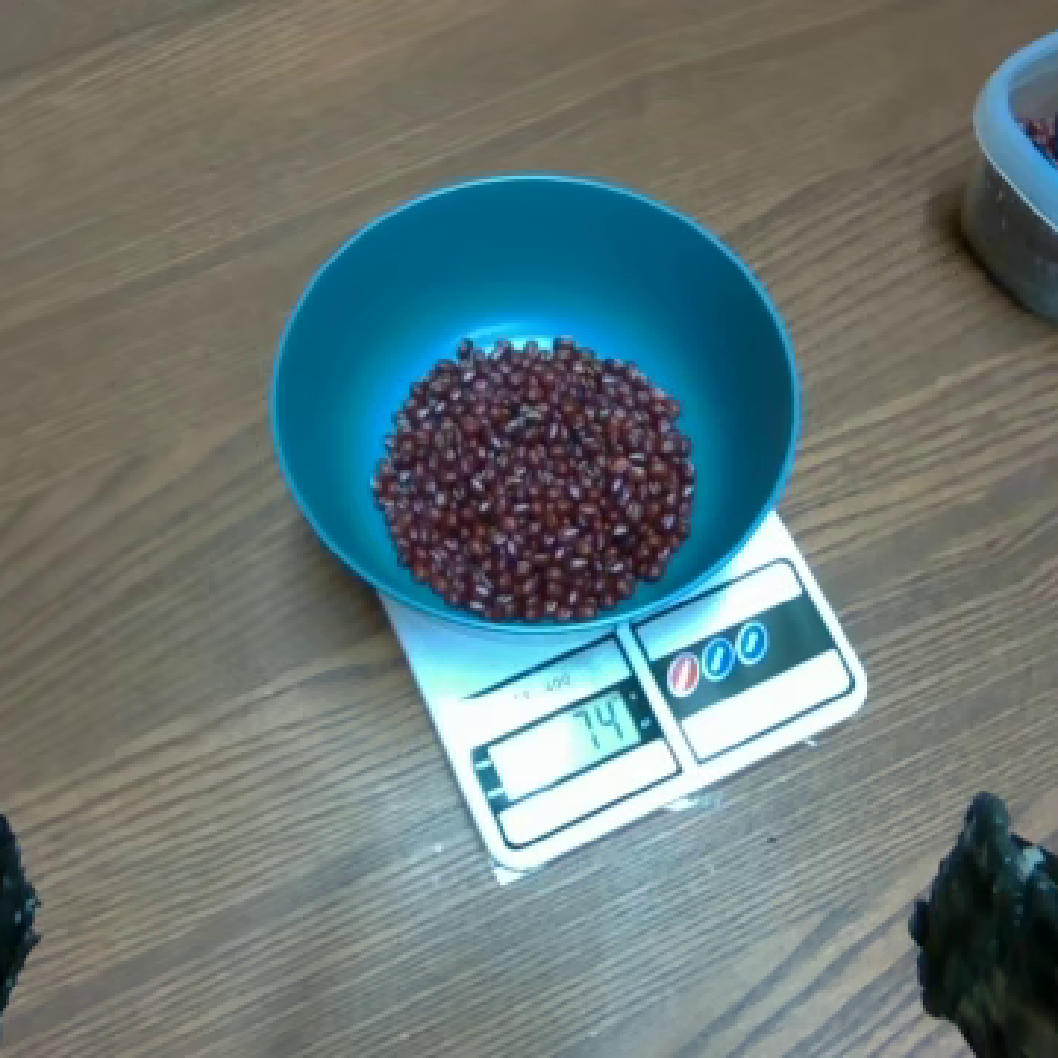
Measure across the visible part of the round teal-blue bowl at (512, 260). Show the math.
True span: about 16.7 cm
Opposite edges: (271, 402), (800, 402)
Apparent span = 800 - 271 = 529 px
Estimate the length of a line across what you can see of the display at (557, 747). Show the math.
True span: about 5.3 cm
Opposite edges: (497, 775), (630, 714)
Apparent span = sqrt((630 - 497)^2 + (775 - 714)^2) = 146 px
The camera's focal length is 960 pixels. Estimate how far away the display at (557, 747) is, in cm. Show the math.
Distance = focal length * true span / apparent span = 960 * 5.3 / 146 = 34.8 cm
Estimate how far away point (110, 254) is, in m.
0.456
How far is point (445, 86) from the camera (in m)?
0.496
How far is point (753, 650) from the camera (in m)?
0.353
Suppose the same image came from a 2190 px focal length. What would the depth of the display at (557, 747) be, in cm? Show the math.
Distance = focal length * true span / apparent span = 2190 * 5.3 / 146 = 79.5 cm
